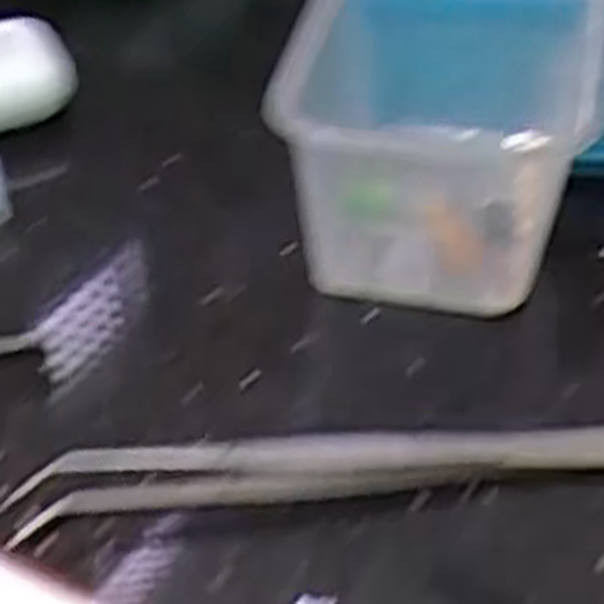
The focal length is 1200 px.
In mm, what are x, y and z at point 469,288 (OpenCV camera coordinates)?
(45, -4, 327)

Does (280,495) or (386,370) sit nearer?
(280,495)

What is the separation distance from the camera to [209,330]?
0.323 meters

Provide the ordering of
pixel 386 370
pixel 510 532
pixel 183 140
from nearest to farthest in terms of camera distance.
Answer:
1. pixel 510 532
2. pixel 386 370
3. pixel 183 140

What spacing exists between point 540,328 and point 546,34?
0.316 ft

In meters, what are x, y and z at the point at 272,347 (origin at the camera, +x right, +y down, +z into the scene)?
(-0.008, 0.012, 0.316)

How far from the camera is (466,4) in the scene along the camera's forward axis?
14.71 inches

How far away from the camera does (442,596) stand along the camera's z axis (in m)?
0.259

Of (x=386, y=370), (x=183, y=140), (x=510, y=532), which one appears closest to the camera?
(x=510, y=532)

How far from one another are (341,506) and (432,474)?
0.022m

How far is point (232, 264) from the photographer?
1.111 ft

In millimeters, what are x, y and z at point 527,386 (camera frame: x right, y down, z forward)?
(56, 21, 305)

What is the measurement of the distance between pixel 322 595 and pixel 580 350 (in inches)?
3.92

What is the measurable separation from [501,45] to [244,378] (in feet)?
0.446

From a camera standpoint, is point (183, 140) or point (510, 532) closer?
point (510, 532)

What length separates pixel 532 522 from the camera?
27.2cm

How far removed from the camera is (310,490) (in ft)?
0.903

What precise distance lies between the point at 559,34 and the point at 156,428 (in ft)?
0.546

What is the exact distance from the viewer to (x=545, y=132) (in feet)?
1.224

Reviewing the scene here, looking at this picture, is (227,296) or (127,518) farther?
(227,296)

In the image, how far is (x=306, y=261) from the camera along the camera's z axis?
33.7 cm

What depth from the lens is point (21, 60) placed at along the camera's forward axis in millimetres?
396

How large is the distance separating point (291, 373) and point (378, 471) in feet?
0.148
